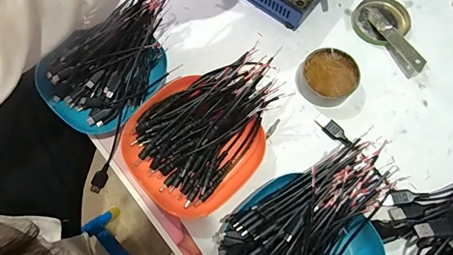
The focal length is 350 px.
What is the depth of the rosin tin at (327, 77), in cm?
40.9
